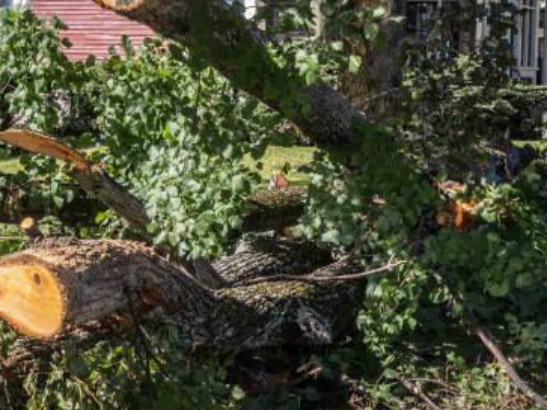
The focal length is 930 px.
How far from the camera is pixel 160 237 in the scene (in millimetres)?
3868

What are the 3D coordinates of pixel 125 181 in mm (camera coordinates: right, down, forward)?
(-728, -114, 4538)

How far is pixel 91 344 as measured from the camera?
338cm

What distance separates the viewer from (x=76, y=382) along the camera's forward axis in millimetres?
3220

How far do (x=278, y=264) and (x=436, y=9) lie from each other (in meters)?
2.58

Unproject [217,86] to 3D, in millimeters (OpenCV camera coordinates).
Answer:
(-243, -513, 3999)

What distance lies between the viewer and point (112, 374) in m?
3.34

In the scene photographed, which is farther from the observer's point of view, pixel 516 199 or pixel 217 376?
pixel 516 199

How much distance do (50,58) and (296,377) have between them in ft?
6.26

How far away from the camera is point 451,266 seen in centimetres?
456

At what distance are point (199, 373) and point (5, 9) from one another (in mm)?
2051

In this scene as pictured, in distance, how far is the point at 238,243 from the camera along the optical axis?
5.15 metres

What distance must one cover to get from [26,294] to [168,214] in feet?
3.49

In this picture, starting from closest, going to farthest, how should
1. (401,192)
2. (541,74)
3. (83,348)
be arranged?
(83,348), (401,192), (541,74)

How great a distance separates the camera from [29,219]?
4.40 m

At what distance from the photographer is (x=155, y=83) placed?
13.3ft

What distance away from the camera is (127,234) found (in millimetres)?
4634

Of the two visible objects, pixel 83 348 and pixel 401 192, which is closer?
pixel 83 348

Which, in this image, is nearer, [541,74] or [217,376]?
[217,376]

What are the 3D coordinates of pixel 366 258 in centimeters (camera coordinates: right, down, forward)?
(46, 26, 477)

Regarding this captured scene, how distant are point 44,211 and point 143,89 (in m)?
1.16

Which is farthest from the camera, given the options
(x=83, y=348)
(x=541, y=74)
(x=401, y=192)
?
(x=541, y=74)

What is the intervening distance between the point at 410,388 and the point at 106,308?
177cm
